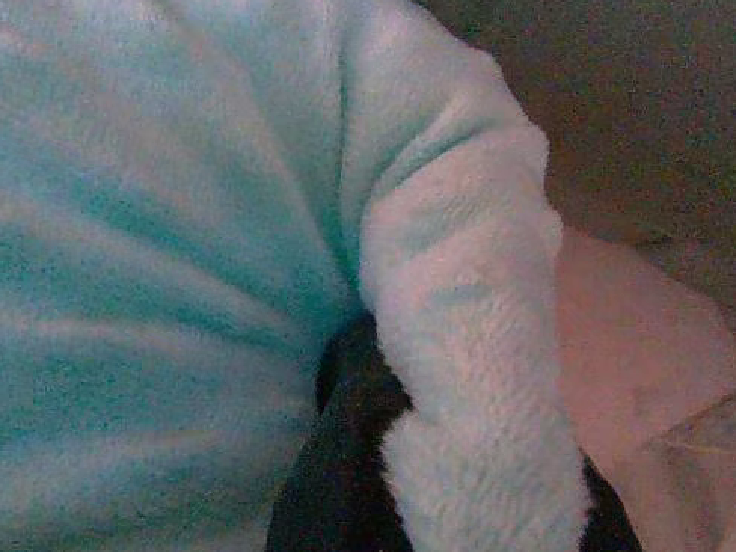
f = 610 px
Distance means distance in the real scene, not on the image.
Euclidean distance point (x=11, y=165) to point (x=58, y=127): 0.8 centimetres
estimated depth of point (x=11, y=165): 7.9 centimetres
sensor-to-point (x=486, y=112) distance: 9.6 centimetres
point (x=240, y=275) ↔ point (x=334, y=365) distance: 2.1 centimetres
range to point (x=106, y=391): 7.6 centimetres
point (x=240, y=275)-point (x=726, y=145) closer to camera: Point (x=240, y=275)
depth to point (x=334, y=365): 8.5 centimetres
